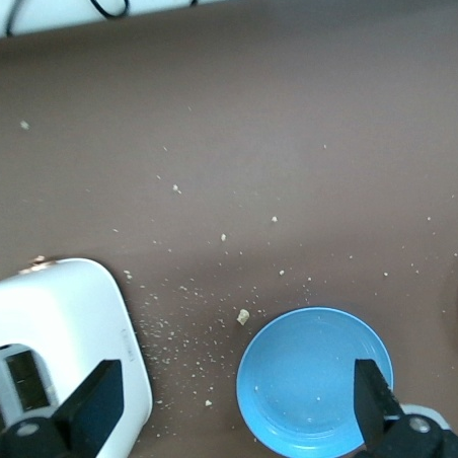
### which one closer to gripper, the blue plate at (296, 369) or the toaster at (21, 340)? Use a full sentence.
Checking the blue plate at (296, 369) against the toaster at (21, 340), the one nearer my gripper is the toaster.

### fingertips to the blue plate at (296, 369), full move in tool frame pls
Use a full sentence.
Move the gripper 0.051 m right, 0.160 m down and 0.327 m forward.

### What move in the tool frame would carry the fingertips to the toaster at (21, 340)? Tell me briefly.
Go 0.197 m left, 0.056 m down and 0.163 m forward.

